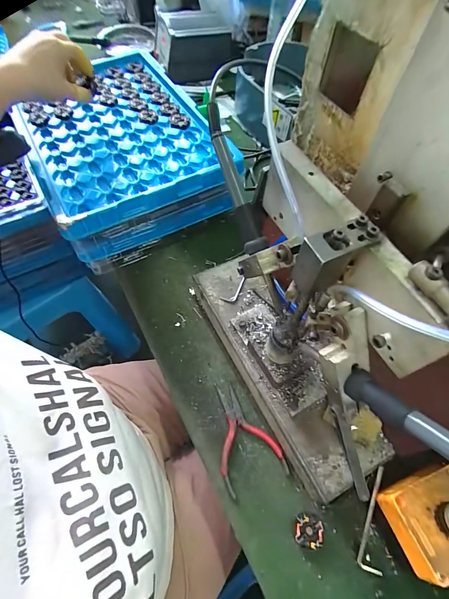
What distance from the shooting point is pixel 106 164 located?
46.6 cm

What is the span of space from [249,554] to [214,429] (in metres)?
0.125

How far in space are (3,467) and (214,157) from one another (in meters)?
0.441

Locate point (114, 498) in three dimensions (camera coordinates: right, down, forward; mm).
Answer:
(-97, 175, 270)

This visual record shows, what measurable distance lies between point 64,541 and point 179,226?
391 mm

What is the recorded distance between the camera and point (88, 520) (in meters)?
0.245

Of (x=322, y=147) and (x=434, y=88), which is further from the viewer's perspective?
(x=322, y=147)

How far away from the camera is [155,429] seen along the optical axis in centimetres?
51.1

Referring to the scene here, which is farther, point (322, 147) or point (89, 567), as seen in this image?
point (322, 147)

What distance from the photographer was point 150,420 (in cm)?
51.1

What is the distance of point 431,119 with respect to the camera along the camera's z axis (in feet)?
0.523

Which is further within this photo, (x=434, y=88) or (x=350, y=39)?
(x=350, y=39)

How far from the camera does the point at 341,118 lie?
0.246 meters

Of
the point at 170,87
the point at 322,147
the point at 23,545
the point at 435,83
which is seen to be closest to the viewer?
the point at 435,83

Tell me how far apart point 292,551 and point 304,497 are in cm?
5.0

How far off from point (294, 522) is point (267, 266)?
0.886ft

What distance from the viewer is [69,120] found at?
512mm

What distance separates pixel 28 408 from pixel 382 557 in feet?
1.219

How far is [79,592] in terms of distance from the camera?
0.209 metres

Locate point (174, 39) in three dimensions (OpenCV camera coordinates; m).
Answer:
(-0.114, -0.594, 0.714)

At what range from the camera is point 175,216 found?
0.458 meters

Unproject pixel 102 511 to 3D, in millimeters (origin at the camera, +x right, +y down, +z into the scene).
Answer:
(-101, 175, 255)

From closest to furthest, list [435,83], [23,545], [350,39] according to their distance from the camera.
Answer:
[435,83] < [23,545] < [350,39]
